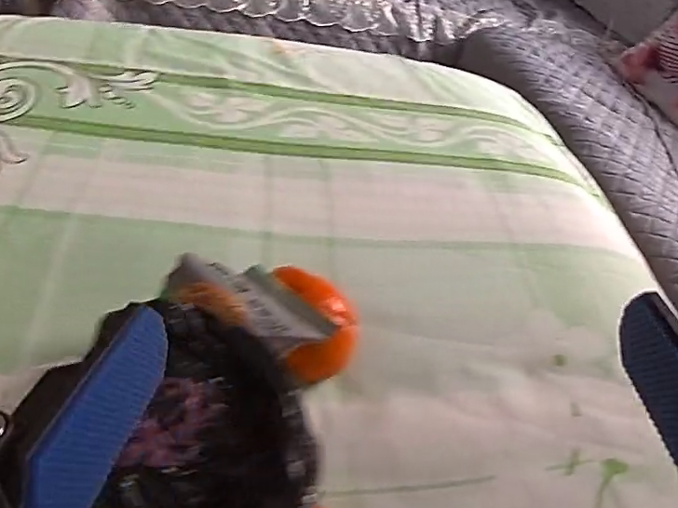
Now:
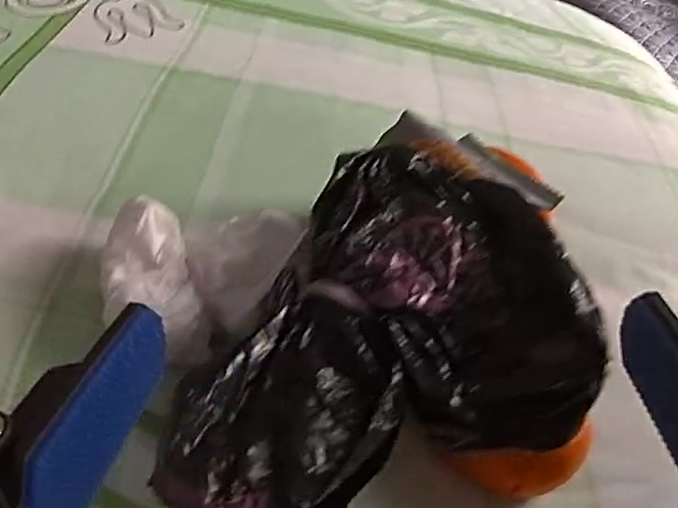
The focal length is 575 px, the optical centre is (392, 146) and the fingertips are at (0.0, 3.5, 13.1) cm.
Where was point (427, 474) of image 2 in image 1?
out of view
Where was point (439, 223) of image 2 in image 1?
[176, 384]
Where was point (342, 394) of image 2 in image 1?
out of view
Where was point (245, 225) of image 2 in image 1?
[41, 374]
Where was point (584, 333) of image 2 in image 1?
[293, 495]
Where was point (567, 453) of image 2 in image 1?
out of view
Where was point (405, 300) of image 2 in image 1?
[141, 459]
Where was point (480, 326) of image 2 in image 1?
[224, 474]
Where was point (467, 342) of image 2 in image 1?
[212, 490]
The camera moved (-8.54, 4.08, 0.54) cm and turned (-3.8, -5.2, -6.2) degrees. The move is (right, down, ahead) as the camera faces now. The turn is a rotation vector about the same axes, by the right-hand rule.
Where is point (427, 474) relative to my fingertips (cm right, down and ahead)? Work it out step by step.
Same point in image 1: out of view, so can't triangulate
Depth ≈ 18.0 cm
Right of the camera ≈ 1.3 cm
Down from the camera ≈ 11.7 cm
Offset = (right, down, depth) − fingertips = (1.3, 11.7, 18.0) − (0.0, 3.5, 13.1) = (1.3, 8.2, 4.9) cm
Between the fingers? no
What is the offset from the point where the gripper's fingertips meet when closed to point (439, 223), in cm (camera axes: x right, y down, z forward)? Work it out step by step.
Same point in image 1: (176, 384)
Lens distortion: too large to triangulate
Depth ≈ 19.2 cm
Right of the camera = (x − centre x) × depth / focal length = (439 − 392) × 19.2 / 575 = 1.6 cm
Down from the camera = (y − centre y) × depth / focal length = (223 − 146) × 19.2 / 575 = 2.6 cm
Offset = (right, down, depth) − fingertips = (1.6, 2.6, 19.2) − (0.0, 3.5, 13.1) = (1.6, -0.9, 6.1) cm
Between the fingers? no
